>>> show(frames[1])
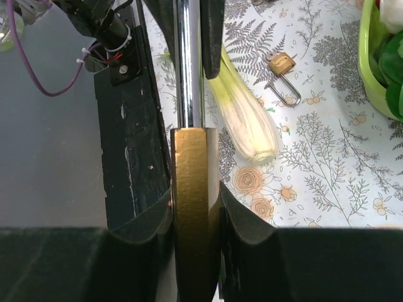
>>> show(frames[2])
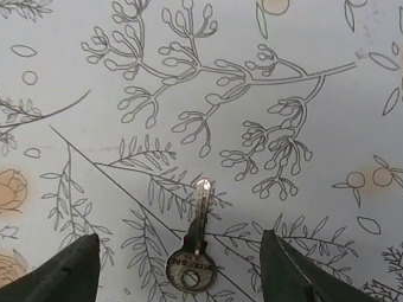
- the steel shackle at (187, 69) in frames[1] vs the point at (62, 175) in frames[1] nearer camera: the steel shackle at (187, 69) in frames[1]
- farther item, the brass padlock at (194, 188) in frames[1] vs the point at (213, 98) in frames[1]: the point at (213, 98) in frames[1]
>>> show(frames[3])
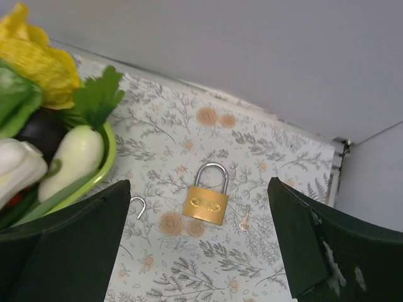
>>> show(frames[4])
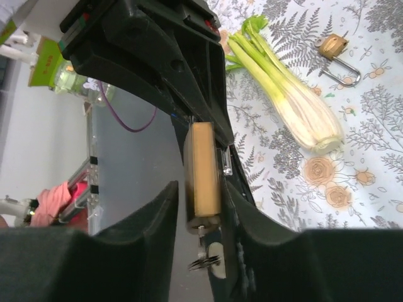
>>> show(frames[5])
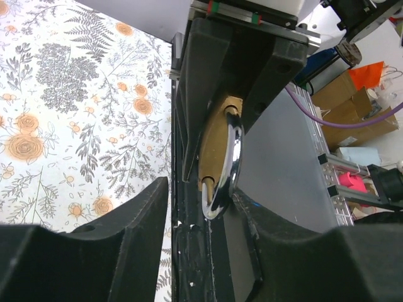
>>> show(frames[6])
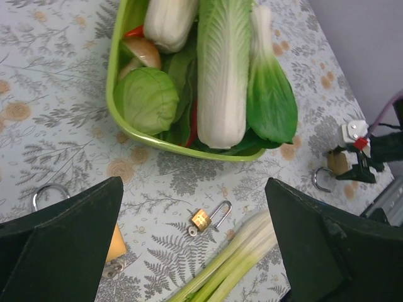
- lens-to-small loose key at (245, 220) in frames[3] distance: 41.6 centimetres
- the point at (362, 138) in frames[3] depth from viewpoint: 45.3 centimetres
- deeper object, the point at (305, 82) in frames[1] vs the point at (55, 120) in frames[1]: the point at (55, 120) in frames[1]
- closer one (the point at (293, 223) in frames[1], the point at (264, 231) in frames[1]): the point at (264, 231) in frames[1]
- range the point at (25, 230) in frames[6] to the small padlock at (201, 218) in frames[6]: 35.4 centimetres
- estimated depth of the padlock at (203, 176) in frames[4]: 13.0 centimetres
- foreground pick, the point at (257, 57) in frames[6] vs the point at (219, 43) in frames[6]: the point at (219, 43) in frames[6]
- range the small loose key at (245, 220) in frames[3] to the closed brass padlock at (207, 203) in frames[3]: 7.3 centimetres
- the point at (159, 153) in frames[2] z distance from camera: 17.9 centimetres
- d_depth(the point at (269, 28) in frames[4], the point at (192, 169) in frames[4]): 31.3 centimetres
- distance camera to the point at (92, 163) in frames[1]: 45.2 centimetres
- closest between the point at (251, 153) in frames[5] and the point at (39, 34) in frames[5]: the point at (39, 34) in frames[5]
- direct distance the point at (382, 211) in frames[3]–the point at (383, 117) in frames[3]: 14.6 centimetres
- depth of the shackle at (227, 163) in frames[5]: 12.1 centimetres
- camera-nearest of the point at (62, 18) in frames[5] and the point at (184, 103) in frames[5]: the point at (184, 103) in frames[5]
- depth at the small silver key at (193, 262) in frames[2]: 17.5 centimetres
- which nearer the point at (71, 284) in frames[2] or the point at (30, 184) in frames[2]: the point at (71, 284) in frames[2]
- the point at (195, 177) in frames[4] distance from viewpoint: 13.0 centimetres
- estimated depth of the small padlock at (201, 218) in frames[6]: 40.8 centimetres
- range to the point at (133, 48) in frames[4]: 13.5 centimetres
